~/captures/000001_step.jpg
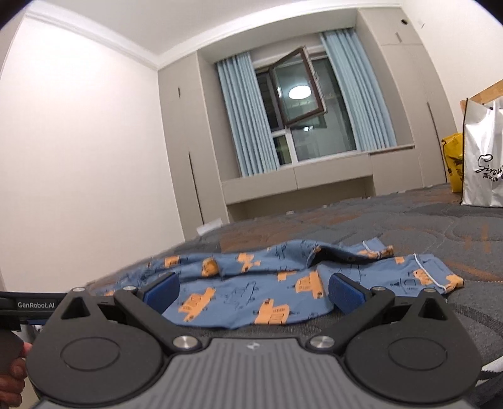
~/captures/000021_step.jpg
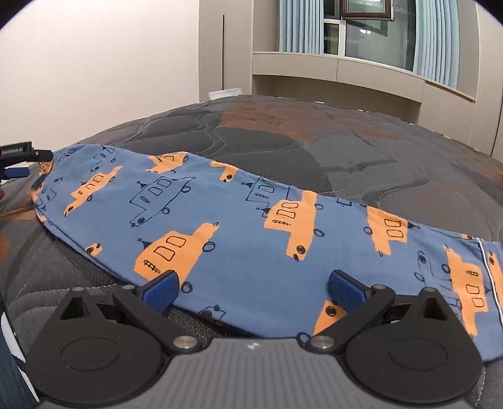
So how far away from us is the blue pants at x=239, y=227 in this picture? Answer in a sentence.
The distance from the camera to the blue pants at x=239, y=227 is 0.7 ft.
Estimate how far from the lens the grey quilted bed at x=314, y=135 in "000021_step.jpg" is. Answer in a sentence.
The grey quilted bed at x=314, y=135 in "000021_step.jpg" is at a depth of 1.7 ft.
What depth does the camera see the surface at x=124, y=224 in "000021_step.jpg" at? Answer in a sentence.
The z-distance from the camera to the surface at x=124, y=224 in "000021_step.jpg" is 0.6 ft.
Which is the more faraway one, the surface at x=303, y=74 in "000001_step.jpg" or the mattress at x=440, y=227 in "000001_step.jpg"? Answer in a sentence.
From the camera's viewpoint, the farther of the surface at x=303, y=74 in "000001_step.jpg" and the mattress at x=440, y=227 in "000001_step.jpg" is the surface at x=303, y=74 in "000001_step.jpg".
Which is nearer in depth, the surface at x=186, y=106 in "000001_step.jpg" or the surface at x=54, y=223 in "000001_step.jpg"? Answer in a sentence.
Comparing the surface at x=186, y=106 in "000001_step.jpg" with the surface at x=54, y=223 in "000001_step.jpg", the nearer to the camera is the surface at x=54, y=223 in "000001_step.jpg".
